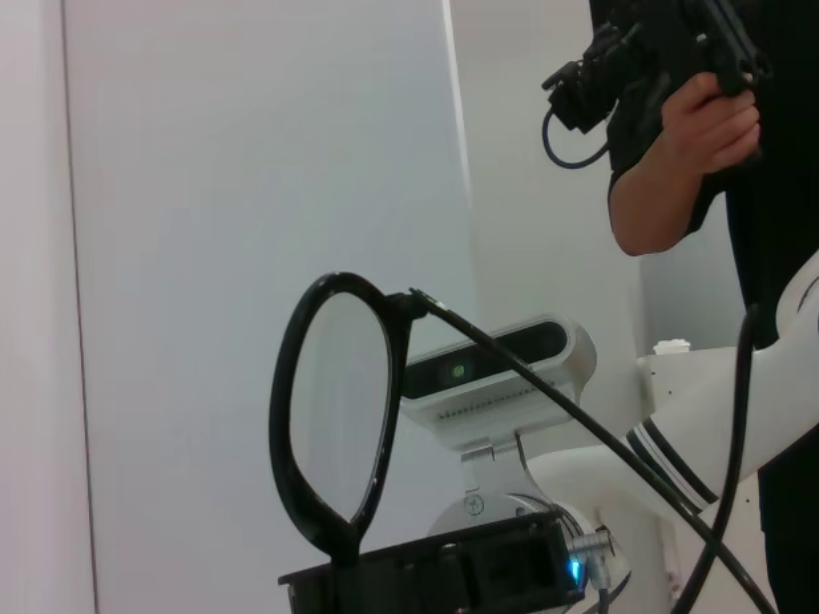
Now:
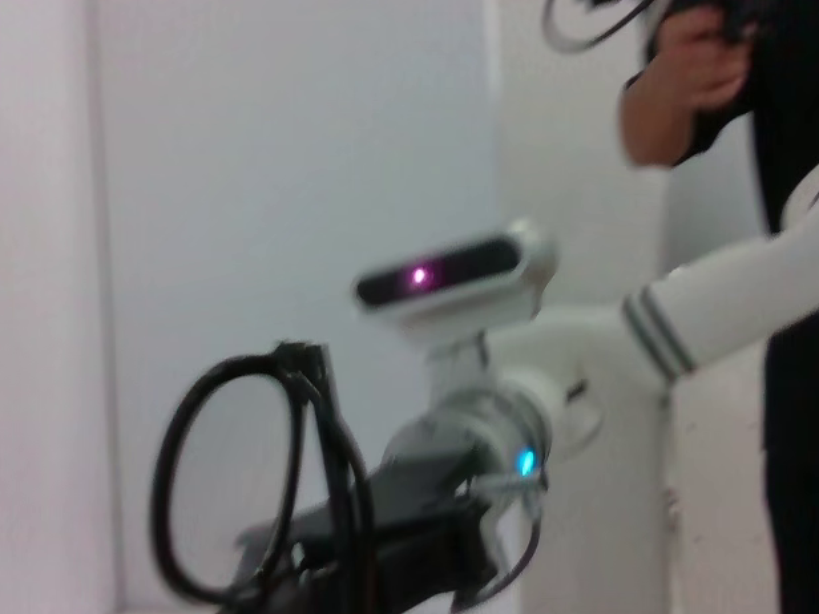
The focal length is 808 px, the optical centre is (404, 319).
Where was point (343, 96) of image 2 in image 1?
[319, 210]
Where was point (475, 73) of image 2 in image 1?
[447, 183]
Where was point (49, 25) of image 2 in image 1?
[25, 159]
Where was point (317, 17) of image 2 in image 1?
[289, 137]
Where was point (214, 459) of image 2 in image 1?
[201, 587]
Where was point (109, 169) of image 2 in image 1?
[87, 294]
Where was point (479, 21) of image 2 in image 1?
[447, 134]
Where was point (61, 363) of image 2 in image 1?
[39, 498]
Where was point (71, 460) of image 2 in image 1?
[50, 600]
